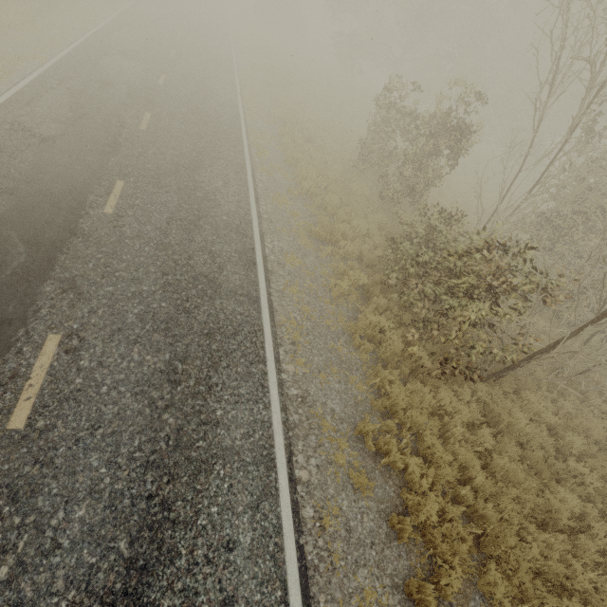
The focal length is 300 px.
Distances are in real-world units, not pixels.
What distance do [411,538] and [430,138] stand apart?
12.3 meters

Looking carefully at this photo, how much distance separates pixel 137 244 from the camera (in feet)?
22.4

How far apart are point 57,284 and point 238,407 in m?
4.00

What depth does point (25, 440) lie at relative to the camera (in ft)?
12.9

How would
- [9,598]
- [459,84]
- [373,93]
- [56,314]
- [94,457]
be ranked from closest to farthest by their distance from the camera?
[9,598] < [94,457] < [56,314] < [459,84] < [373,93]

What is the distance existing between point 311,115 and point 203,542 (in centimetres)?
2025

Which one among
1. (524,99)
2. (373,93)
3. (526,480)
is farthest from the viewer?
(373,93)

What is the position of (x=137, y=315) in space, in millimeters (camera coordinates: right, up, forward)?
(-3113, -222, 5676)

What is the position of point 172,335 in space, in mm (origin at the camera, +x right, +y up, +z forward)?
(-2457, -594, 5676)

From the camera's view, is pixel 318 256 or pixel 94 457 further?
pixel 318 256

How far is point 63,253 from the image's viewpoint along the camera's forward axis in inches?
236

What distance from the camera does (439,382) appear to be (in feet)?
23.9

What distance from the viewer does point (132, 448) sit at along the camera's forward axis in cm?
430

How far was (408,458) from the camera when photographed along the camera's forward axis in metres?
5.60

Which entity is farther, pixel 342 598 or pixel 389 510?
pixel 389 510

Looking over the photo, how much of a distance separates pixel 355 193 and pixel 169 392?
1125 centimetres

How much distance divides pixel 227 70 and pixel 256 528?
2319 cm

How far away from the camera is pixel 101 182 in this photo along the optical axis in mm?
7781

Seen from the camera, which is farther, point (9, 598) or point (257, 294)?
point (257, 294)

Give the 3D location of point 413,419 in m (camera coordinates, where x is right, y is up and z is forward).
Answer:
(2.27, -2.39, 6.24)

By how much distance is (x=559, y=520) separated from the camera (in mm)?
5875

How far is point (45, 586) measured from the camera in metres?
3.22

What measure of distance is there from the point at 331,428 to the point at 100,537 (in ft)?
12.1
